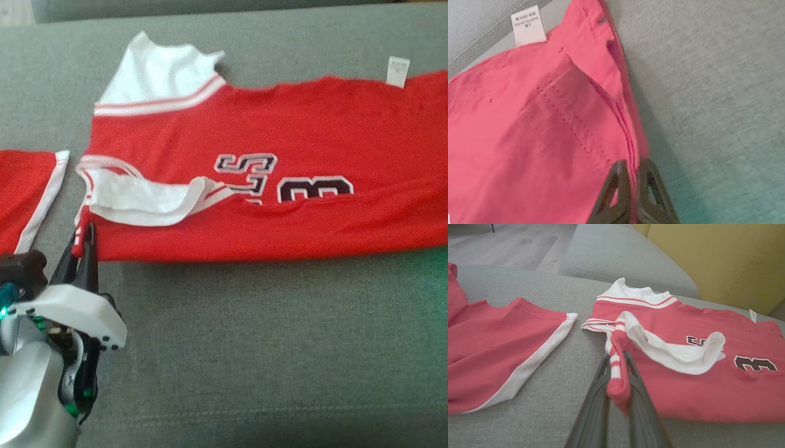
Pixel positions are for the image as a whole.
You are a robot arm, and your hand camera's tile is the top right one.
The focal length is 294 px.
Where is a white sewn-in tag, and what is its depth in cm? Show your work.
Position in the image: (527, 25)
Opposite edges: (512, 28), (542, 22)
Size in the image = √((542 - 512)² + (28 - 22)²) = 31 px
True size ≈ 2.7 cm
Distance = focal length × true size / size in the image = 294 × 2.7 / 31 = 25.6 cm
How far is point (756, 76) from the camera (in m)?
0.14
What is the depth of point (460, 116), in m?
0.25
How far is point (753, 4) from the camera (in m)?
0.16
